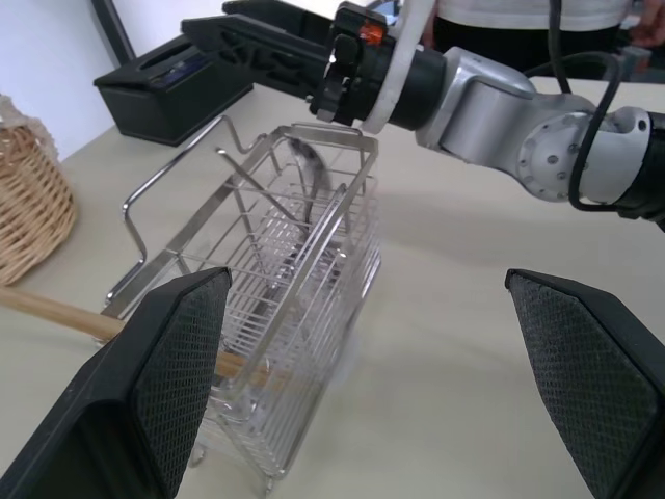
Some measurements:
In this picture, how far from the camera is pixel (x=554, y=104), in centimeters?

22.9 centimeters.

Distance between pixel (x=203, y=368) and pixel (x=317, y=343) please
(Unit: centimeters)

22.9 centimeters.

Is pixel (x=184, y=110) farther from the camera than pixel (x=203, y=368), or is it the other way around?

Pixel (x=184, y=110).

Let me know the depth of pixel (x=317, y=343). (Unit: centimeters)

30.7 centimeters.

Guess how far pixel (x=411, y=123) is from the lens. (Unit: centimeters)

24.2 centimeters.

